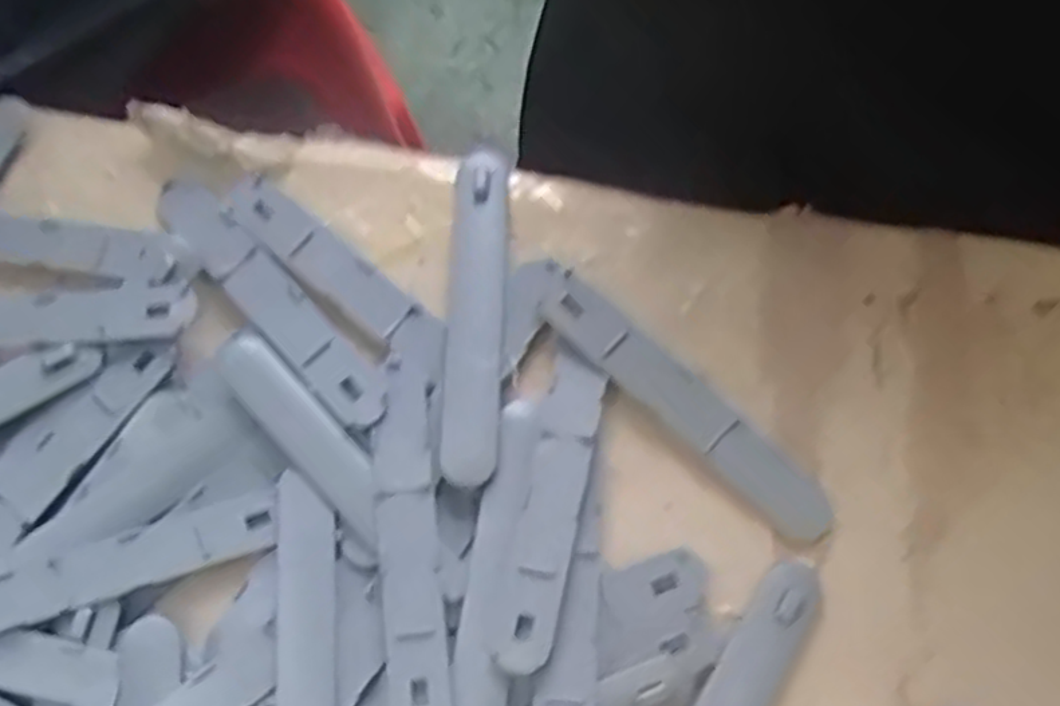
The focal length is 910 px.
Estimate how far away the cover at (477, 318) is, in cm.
24.5
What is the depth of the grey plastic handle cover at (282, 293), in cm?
24.8
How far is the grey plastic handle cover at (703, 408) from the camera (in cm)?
23.4
